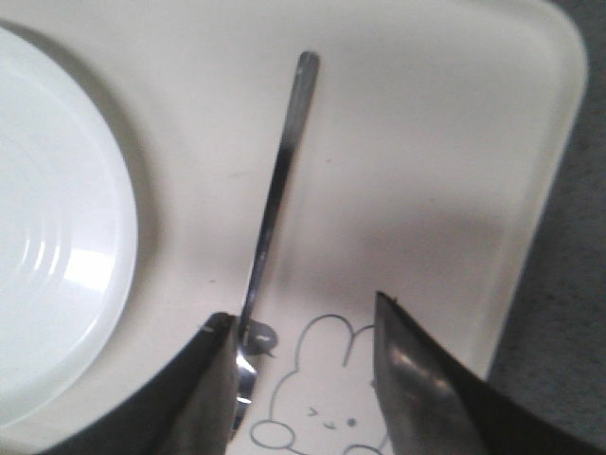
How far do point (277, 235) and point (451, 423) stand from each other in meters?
0.16

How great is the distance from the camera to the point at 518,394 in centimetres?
23.0

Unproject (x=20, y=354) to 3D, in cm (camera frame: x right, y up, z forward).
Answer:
(-12.9, -6.3, 21.7)

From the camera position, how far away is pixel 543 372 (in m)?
0.23

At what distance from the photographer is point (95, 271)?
0.21 metres

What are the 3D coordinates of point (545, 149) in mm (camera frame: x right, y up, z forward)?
(113, 31, 216)

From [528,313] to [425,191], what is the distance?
7.8 cm

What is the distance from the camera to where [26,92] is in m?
0.21

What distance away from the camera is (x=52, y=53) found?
0.21 metres

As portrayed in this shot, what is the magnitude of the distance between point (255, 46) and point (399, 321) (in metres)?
0.16

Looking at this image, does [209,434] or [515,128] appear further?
[515,128]

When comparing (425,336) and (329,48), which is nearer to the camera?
(425,336)

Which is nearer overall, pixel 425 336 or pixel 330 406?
pixel 425 336

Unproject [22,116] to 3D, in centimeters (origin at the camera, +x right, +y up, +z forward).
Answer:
(-12.4, 4.5, 21.1)

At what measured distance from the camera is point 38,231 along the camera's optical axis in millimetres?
214

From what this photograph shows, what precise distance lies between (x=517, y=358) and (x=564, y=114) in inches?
4.61

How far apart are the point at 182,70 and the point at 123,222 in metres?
0.07

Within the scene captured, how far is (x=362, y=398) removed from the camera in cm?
22.6

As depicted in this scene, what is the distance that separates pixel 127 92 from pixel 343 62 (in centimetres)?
10.0

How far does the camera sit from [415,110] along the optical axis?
0.716ft

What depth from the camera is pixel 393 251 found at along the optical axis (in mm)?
222
